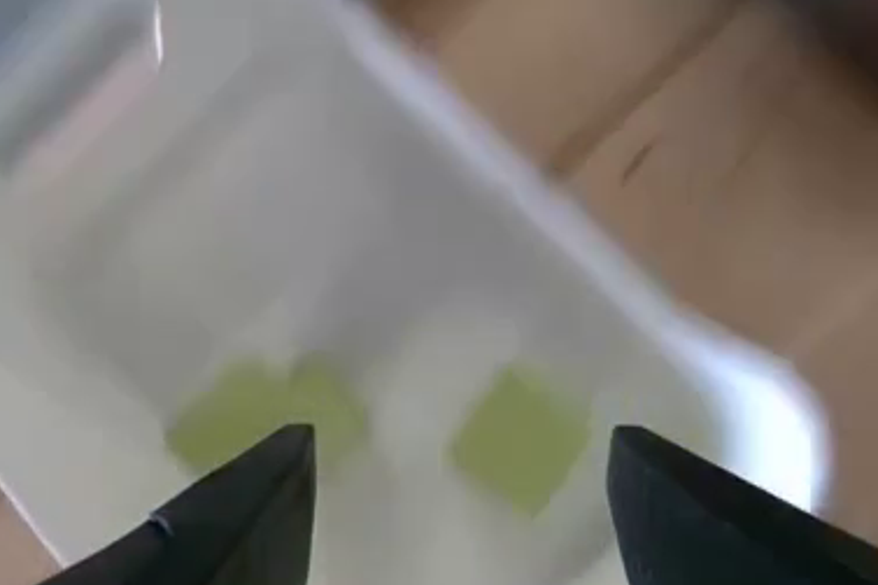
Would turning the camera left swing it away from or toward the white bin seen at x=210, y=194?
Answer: toward
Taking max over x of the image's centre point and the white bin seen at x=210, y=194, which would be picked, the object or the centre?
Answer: the centre
